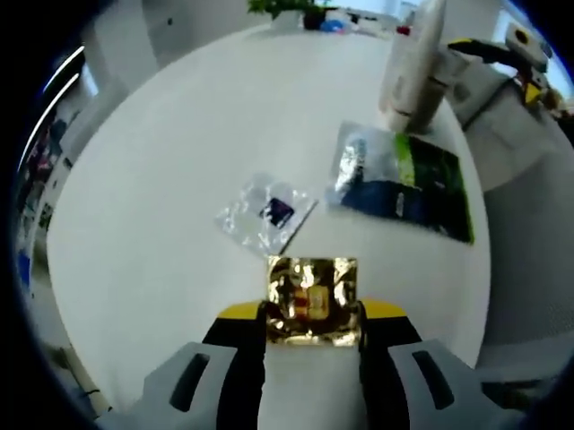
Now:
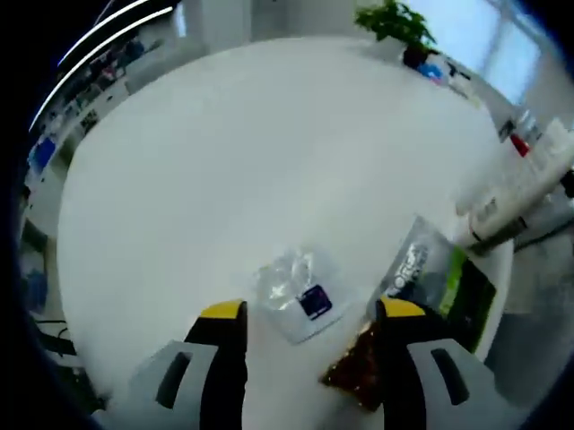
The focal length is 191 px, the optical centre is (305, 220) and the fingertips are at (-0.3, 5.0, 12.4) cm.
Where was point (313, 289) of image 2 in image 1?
[271, 203]
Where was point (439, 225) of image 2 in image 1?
[369, 123]
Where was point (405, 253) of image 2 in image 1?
[343, 148]
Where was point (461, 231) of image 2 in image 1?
[391, 119]
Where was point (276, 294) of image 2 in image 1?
[240, 219]
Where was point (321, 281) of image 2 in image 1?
[276, 195]
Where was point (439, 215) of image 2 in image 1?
[367, 117]
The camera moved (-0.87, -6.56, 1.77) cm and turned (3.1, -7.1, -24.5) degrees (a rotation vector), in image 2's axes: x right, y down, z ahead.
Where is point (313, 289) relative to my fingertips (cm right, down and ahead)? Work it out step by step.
Same point in image 1: (271, 203)
Lens distortion: small
Without the rotation = (271, 203) rotated by (-3.1, 7.1, 24.5) degrees = (302, 206)
Shift in y = 206 - 289 = -83 px
Pixels from centre = 206 - 220 = -14 px
Depth = (focal length * move down - pixels from centre * move ahead) / shift = (191 * (-6.56) - (-14) * 1.77) / (-83) = (-1252.96 - (-24.78)) / (-83) = -1228.18 / (-83) = 14.8 cm
Right of the camera: about 0.7 cm
Down from the camera: about 5.6 cm
From the fingertips = (right, down, depth) - fingertips = (0.7, 5.6, 14.8) - (-0.3, 5.0, 12.4) = (1.0, 0.6, 2.4) cm
Is that point where the fingertips would close? no
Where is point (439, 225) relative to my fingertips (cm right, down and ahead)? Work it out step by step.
Same point in image 1: (369, 123)
Lens distortion: too large to triangulate
Depth: about 17.3 cm
Right of the camera: about 14.9 cm
Down from the camera: about 0.5 cm
From the fingertips = (right, down, depth) - fingertips = (14.9, 0.5, 17.3) - (-0.3, 5.0, 12.4) = (15.2, -4.5, 4.9) cm
Is that point where the fingertips would close? no
